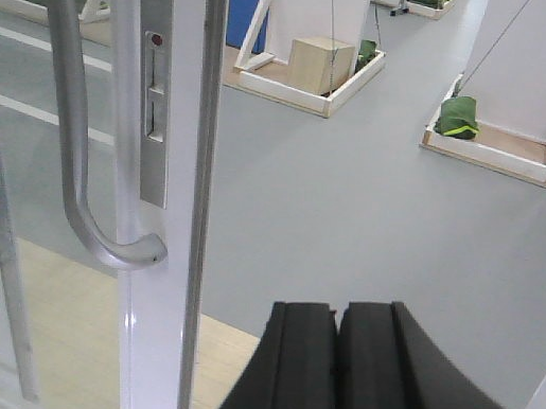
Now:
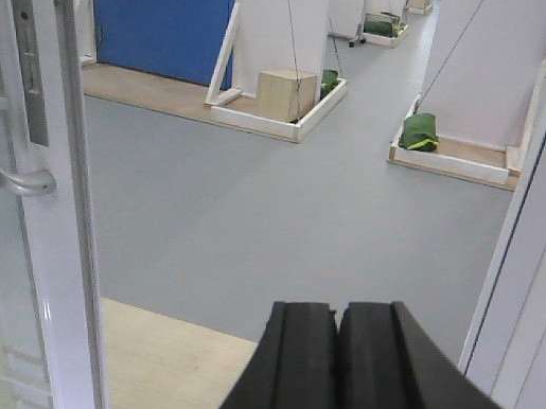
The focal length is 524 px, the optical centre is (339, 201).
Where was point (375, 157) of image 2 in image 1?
[408, 140]
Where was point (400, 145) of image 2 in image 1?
[435, 130]
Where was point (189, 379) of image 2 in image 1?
hidden
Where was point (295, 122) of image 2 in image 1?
[326, 95]
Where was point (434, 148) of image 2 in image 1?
[472, 136]
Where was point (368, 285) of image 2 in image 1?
[389, 284]
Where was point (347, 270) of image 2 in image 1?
[367, 266]
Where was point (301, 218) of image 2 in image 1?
[324, 203]
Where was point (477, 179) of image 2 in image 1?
[515, 174]
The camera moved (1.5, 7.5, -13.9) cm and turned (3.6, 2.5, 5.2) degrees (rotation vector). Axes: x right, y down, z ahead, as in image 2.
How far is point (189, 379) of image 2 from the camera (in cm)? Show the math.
Match in image 1: hidden, so can't triangulate
Depth ≈ 136.8 cm
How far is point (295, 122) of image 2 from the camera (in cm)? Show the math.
Match in image 1: (326, 95)
Lens distortion: small
Without the rotation = (326, 95) rotated by (-3.6, -2.5, -5.2) degrees = (295, 131)
Shift in y = 131 - 122 = 9 px, too small to triangulate
Depth ≈ 309.2 cm
